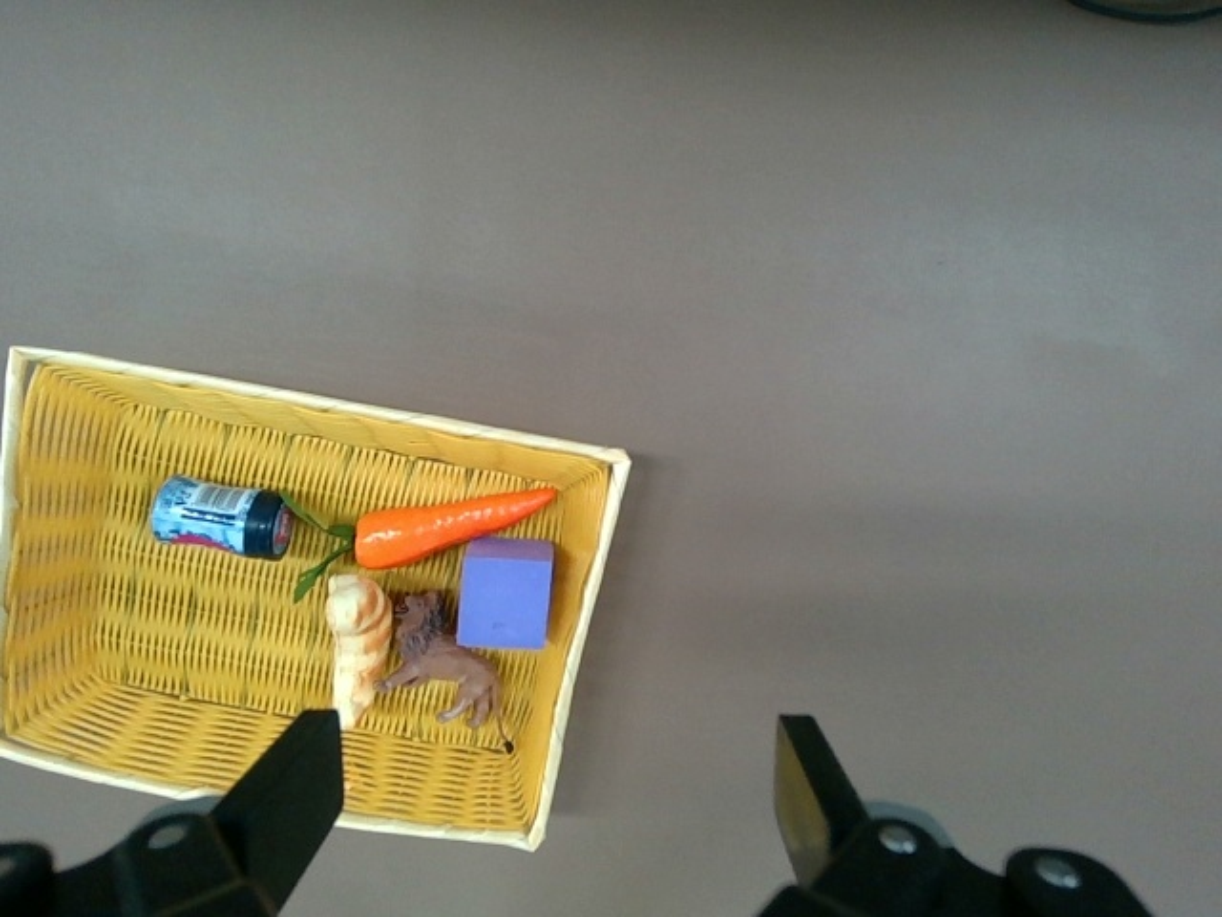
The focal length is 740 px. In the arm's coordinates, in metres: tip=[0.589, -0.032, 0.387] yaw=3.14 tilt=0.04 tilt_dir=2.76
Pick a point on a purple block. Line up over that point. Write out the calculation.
Purple block: pixel (506, 572)
Where the gripper would land: (575, 480)
Offset right in the image ≈ -0.047 m
Offset up in the image ≈ -0.056 m
Image right, in the arm's axes = (cos(yaw), sin(yaw)) = (cos(3.14), sin(3.14)) = (-1.000, 0.002)
Image up, in the arm's axes = (-sin(yaw), cos(yaw)) = (-0.002, -1.000)
Move = offset right * image right + offset up * image up = -0.047 * (-1.000, 0.002) + (-0.056) * (-0.002, -1.000) = (0.047, 0.056) m
Target = tip + move = (0.589, -0.032) + (0.047, 0.056) = (0.636, 0.024) m
Length of the move = sqrt(0.047^2 + 0.056^2) = 0.073 m
Lined up before the move (within 0.02 m)? 0.073 >= 0.02, so no
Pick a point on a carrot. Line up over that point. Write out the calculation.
Carrot: pixel (401, 535)
Where the gripper would land: (575, 480)
Offset right in the image ≈ -0.121 m
Offset up in the image ≈ -0.035 m
Image right, in the arm's axes = (cos(yaw), sin(yaw)) = (cos(3.14), sin(3.14)) = (-1.000, 0.002)
Image up, in the arm's axes = (-sin(yaw), cos(yaw)) = (-0.002, -1.000)
Move = offset right * image right + offset up * image up = -0.121 * (-1.000, 0.002) + (-0.035) * (-0.002, -1.000) = (0.121, 0.035) m
Target = tip + move = (0.589, -0.032) + (0.121, 0.035) = (0.710, 0.003) m
Length of the move = sqrt(0.121^2 + 0.035^2) = 0.126 m
Lined up before the move (within 0.02 m)? 0.126 >= 0.02, so no
